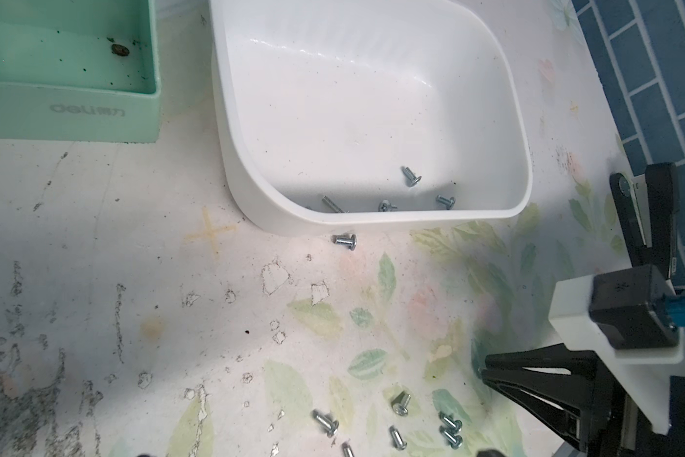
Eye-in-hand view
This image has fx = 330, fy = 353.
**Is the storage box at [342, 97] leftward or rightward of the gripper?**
Right.

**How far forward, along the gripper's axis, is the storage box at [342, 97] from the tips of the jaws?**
24.1 centimetres.

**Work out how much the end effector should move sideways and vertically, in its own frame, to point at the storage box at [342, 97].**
1.9 centimetres right / 8.2 centimetres up.

